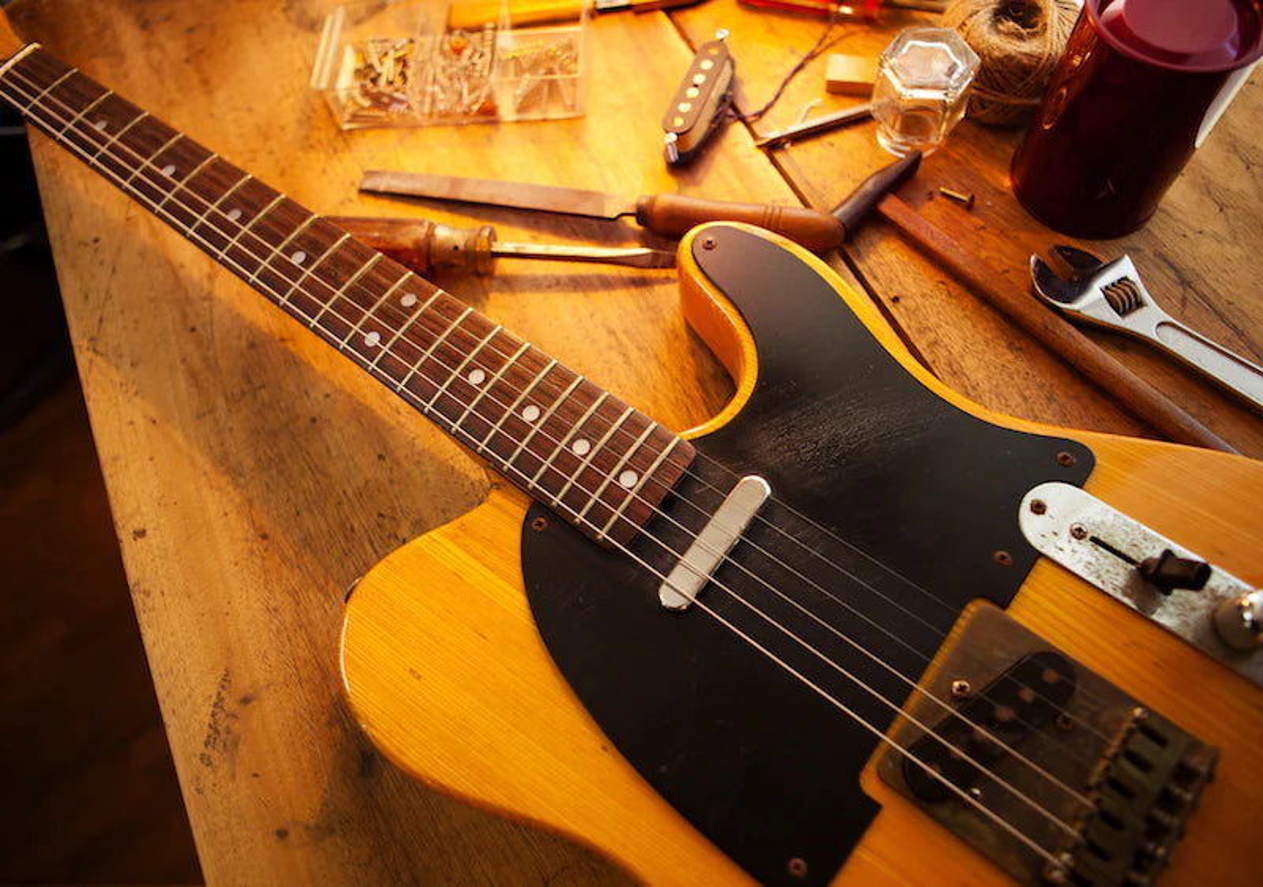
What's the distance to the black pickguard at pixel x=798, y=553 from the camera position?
The depth is 30.8 centimetres.
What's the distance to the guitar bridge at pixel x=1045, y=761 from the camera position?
The depth is 27.5 centimetres.
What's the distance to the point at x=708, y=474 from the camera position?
The depth is 32.3 centimetres.
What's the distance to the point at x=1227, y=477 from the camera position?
The depth is 30.4 centimetres.
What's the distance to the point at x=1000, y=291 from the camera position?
The depth is 38.8 centimetres.
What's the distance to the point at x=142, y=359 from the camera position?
The depth is 42.4 centimetres.
